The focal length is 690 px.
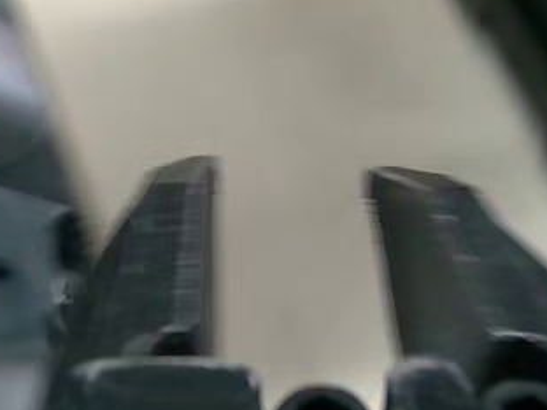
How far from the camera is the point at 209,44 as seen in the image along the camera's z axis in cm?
17.5

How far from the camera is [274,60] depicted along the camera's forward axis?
0.570 ft

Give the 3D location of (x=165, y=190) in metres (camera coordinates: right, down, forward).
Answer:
(-0.014, -0.002, 0.091)

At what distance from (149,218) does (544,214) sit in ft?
0.35

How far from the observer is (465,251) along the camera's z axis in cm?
7.9

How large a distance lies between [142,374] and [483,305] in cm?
3.5

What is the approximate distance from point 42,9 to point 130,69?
3.1cm

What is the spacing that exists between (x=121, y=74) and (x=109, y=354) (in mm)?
115

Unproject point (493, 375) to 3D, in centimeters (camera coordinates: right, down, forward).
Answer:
(2.2, 1.7, 7.0)

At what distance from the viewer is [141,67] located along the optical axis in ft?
0.56

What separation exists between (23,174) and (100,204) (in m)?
0.32

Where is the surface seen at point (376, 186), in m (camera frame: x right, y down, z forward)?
(0.016, -0.003, 0.107)

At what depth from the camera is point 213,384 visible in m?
0.06

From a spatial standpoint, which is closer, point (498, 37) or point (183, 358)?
point (183, 358)

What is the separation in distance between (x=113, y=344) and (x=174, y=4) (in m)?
0.13

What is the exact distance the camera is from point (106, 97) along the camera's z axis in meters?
0.17

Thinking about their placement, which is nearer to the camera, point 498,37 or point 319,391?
point 319,391

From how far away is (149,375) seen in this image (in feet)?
0.20

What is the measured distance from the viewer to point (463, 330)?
7.2 centimetres

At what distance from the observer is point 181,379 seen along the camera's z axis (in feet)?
0.20
